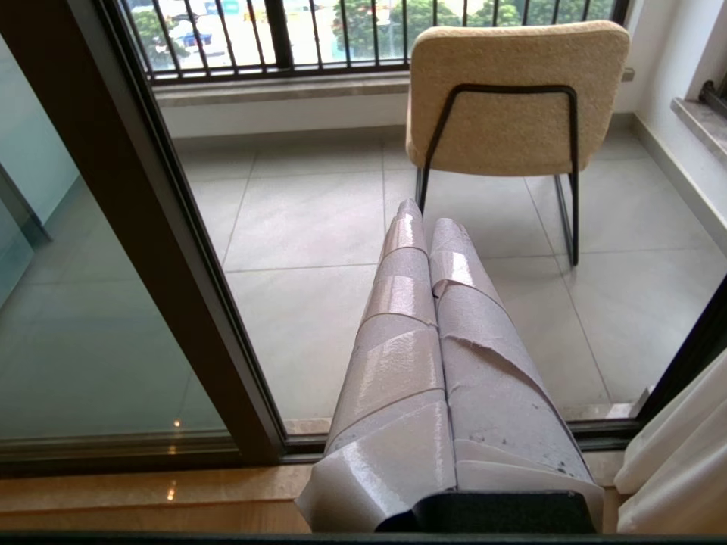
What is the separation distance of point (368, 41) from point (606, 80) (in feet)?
3.98

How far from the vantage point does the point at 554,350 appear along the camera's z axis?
142.5cm

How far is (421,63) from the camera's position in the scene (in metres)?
1.25

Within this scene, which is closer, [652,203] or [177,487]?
[177,487]

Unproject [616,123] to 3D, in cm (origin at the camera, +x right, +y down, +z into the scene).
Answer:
(117.5, -69.0, 224.1)

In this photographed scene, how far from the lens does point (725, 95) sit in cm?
176.6

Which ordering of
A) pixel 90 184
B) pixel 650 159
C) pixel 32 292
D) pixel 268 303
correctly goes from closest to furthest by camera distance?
pixel 90 184 < pixel 32 292 < pixel 268 303 < pixel 650 159

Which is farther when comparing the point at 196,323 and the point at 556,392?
the point at 556,392

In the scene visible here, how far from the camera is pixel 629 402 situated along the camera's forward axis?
128.6cm

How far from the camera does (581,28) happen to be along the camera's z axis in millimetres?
1119

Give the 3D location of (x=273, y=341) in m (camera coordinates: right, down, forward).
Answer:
(-0.272, 0.215, 1.531)

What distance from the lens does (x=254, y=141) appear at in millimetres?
2350

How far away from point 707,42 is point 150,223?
1977mm

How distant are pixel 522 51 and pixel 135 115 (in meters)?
0.93

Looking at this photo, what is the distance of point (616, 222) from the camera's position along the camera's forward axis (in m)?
1.82

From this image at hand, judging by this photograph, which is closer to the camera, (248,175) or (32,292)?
(32,292)

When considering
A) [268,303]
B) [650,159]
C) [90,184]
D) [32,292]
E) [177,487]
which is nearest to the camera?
[90,184]

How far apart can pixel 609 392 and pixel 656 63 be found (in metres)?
1.50

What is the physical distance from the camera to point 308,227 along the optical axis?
1.92m

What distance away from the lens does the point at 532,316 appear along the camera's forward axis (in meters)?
1.53

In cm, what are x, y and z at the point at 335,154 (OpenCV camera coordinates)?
(-12.4, -53.0, 225.7)

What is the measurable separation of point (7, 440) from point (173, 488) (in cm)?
41.4

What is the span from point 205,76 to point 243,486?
5.820ft
